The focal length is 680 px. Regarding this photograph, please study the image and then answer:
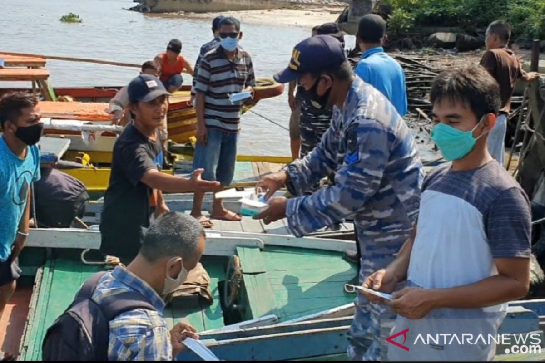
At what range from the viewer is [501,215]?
2.38 metres

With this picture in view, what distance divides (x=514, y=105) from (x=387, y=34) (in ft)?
43.5

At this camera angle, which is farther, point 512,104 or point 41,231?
point 512,104

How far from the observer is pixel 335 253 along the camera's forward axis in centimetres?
555

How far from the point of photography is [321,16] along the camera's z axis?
56969 millimetres

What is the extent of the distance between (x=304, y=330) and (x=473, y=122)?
201cm

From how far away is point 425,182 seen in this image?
2744 mm

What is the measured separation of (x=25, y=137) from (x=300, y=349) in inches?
83.9

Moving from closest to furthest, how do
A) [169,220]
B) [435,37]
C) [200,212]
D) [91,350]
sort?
[91,350] < [169,220] < [200,212] < [435,37]

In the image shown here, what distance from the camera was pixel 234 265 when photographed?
5090mm

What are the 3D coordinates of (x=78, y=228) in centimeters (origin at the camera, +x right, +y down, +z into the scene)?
(-172, 42, 604)

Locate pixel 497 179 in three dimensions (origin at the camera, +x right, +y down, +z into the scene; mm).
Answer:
(802, -6, 2424)

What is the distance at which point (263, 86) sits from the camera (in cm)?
927

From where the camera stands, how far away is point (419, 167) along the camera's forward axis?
337 centimetres

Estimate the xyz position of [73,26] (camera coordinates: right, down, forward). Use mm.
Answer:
(-12183, -9516, 41625)

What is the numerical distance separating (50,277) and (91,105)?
4.13 meters

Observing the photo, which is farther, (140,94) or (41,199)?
(41,199)

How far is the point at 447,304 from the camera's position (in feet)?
8.13

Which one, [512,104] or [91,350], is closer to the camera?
[91,350]

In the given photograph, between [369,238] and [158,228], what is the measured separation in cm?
124

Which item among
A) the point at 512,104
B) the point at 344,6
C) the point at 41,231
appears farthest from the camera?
the point at 344,6

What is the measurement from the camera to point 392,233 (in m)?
3.39

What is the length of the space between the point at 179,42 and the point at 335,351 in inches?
245
